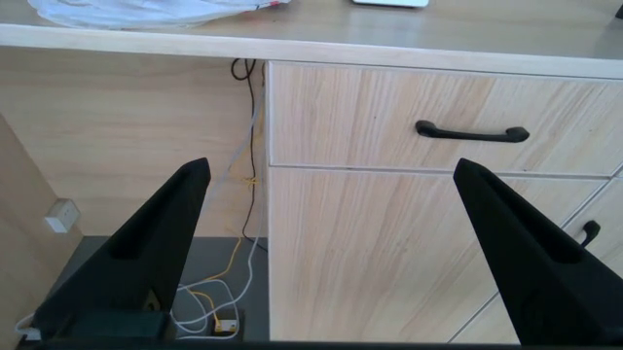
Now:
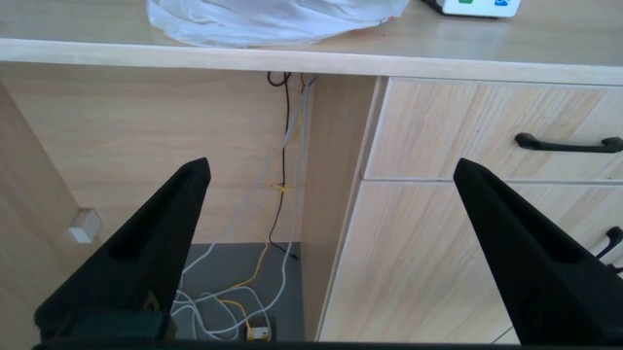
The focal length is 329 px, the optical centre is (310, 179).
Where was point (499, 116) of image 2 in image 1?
[393, 102]
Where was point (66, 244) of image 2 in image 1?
[42, 233]
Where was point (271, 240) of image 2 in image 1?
[245, 234]
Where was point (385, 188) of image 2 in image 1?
[295, 174]
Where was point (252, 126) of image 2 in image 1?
[220, 120]
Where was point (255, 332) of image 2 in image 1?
[223, 325]
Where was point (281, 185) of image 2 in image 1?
[251, 179]
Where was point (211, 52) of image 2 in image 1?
[83, 33]
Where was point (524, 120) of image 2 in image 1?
[420, 107]
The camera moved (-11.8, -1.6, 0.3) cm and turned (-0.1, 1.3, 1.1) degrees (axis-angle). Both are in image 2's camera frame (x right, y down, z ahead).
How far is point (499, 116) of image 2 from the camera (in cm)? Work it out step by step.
Match in image 1: (393, 102)
Lens distortion: small
Without the rotation = (393, 102) rotated by (0.1, -1.3, -1.1) degrees = (384, 100)
Disparity in x = 384 - 499 = -115 px
Pixels from centre = 384 - 310 = 74 px
Depth = (focal length * move right - pixels from centre * move ahead) / disparity = (329 * (-11.8) - 74 * 0.3) / (-115) = (-3882.2 - 22.2) / (-115) = -3904.4 / (-115) = 34.0 cm
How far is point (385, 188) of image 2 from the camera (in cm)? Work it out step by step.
Match in image 1: (295, 174)
Lens distortion: small
Without the rotation = (295, 174) rotated by (0.1, -1.3, -1.1) degrees = (287, 174)
Disparity in x = 287 - 385 = -98 px
Pixels from centre = 287 - 310 = -23 px
Depth = (focal length * move right - pixels from centre * move ahead) / disparity = (329 * (-11.8) - (-23) * 0.3) / (-98) = (-3882.2 - (-6.9)) / (-98) = -3875.3 / (-98) = 39.5 cm
